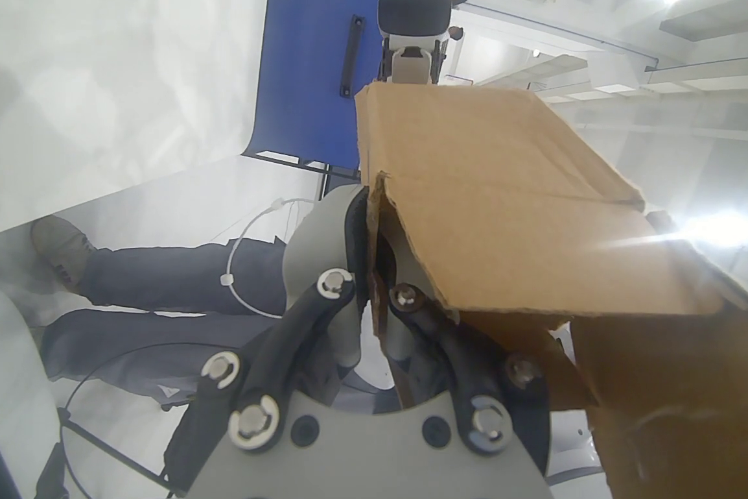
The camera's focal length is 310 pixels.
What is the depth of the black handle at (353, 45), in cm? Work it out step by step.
Actual size ~ 14.1 cm
Endpoints: (344, 97), (359, 15)
Apparent size = sqrt((359 - 344)**2 + (97 - 15)**2) = 83 px
Depth = focal length * actual size / apparent size = 310 * 14.1 / 83 = 52.7 cm
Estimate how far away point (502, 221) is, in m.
0.099
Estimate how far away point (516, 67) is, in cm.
661.6
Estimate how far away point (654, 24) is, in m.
4.526
